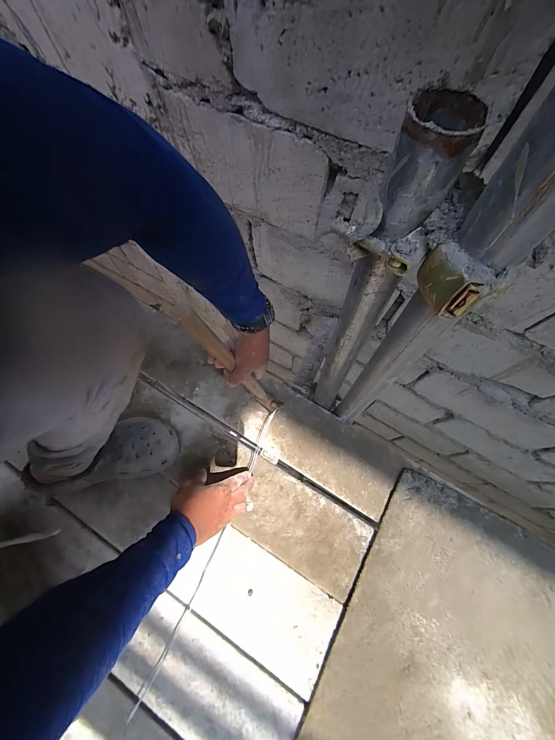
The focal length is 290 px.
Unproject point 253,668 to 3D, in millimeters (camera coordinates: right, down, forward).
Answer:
(-44, 542, 522)

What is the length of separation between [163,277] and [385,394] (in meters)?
1.125

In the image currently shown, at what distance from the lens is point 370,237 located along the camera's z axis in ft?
0.760

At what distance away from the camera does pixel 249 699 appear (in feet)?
1.654

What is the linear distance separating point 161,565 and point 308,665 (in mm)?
382

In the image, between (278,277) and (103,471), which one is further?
(278,277)

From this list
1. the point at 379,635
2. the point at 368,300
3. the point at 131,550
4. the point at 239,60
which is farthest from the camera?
the point at 379,635

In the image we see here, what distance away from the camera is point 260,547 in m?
0.596

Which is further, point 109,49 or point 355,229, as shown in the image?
point 109,49

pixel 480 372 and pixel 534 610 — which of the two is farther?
pixel 480 372

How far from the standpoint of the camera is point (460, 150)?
0.560 feet

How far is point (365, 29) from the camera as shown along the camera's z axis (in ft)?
1.147

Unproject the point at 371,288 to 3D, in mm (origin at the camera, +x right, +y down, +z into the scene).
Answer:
(95, -82, 291)

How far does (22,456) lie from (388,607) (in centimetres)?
83.6

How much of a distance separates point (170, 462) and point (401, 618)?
540mm

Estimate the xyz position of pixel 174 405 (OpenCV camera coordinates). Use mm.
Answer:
(-252, 86, 702)

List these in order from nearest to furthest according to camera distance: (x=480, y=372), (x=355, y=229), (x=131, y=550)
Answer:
(x=355, y=229) < (x=131, y=550) < (x=480, y=372)

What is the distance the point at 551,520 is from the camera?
127.5 centimetres

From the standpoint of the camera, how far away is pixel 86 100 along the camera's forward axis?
0.691 feet

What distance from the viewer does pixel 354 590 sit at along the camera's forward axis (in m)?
0.555

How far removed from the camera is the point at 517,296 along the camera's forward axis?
0.517m

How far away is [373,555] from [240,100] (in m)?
0.881

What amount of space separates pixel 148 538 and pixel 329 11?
0.716 metres
